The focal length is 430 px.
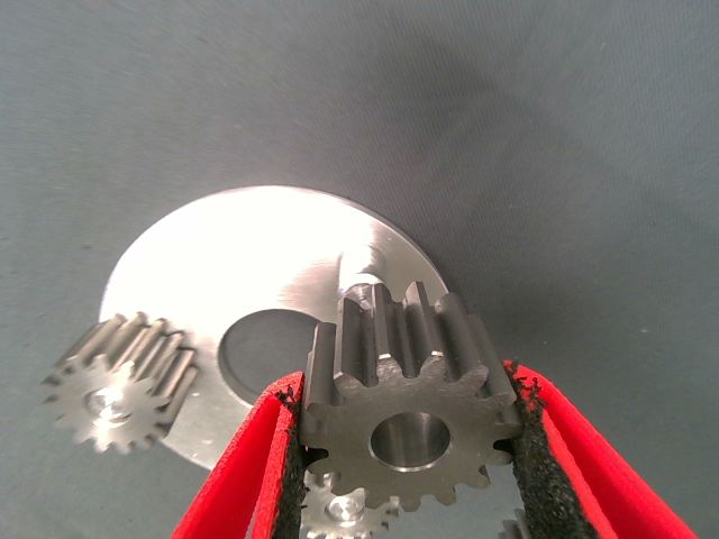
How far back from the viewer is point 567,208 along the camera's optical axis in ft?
0.499

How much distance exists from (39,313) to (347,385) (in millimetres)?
150

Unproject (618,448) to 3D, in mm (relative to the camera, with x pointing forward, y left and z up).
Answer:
(200, -118, -87)

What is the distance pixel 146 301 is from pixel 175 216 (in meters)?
0.035

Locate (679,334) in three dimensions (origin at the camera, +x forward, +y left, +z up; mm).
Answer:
(176, -129, -29)

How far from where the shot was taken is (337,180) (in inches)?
5.65

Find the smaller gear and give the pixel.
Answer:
(410, 413)

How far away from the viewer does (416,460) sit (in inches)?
3.29

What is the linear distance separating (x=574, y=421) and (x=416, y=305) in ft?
0.111

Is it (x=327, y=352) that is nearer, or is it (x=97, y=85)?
(x=327, y=352)

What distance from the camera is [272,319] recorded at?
16.5 centimetres

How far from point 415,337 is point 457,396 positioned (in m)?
0.013

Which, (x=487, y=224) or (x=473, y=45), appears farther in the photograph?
(x=487, y=224)

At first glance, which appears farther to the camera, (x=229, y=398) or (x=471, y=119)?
(x=229, y=398)

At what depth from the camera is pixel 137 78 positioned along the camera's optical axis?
12.9cm

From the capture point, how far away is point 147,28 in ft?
0.407

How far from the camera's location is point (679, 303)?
17.0 centimetres

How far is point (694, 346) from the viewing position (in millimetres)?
179
